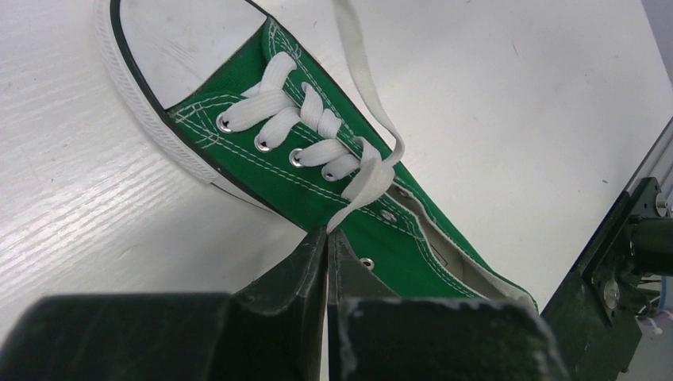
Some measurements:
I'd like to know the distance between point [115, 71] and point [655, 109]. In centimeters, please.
60.7
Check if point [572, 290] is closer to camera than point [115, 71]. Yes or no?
no
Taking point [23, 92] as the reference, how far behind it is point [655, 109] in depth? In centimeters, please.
30.7
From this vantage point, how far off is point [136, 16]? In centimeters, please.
13.8
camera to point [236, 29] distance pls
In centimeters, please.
15.7
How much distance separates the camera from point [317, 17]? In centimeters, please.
22.3
